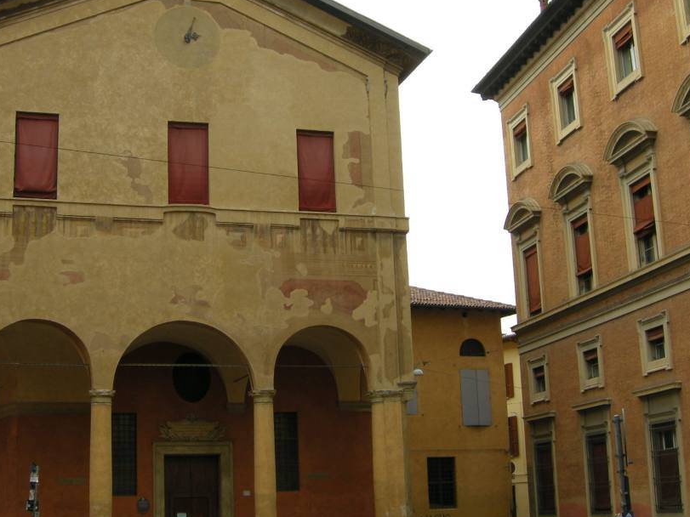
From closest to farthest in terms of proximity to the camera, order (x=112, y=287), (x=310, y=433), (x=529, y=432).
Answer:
(x=112, y=287), (x=310, y=433), (x=529, y=432)

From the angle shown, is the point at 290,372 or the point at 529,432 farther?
the point at 529,432

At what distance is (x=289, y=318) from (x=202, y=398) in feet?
14.2

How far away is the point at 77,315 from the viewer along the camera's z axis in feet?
73.7

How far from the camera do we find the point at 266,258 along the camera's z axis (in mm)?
23847

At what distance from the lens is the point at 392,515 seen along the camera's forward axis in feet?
76.8

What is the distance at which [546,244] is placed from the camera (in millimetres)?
32329

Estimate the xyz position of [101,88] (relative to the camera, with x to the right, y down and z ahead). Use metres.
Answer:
(-5.25, -3.68, 23.76)

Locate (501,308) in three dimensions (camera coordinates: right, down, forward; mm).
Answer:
(5295, 1686, 37444)

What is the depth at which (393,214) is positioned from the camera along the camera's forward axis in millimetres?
24921

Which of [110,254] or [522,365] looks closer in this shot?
[110,254]

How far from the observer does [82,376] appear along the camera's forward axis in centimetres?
2567

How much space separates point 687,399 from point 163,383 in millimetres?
12239

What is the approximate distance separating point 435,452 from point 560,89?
40.0ft

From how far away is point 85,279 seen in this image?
22.6 metres

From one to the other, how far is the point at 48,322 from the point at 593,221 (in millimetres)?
14709

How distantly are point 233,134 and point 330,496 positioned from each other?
918cm

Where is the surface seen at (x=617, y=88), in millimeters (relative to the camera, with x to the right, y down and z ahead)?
(6904, -4304, 28219)

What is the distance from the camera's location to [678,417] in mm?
25524

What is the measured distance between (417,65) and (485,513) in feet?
52.0

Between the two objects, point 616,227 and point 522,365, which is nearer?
point 616,227

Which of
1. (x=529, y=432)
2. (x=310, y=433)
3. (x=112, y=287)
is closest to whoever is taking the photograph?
(x=112, y=287)

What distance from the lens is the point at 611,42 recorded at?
2871 centimetres
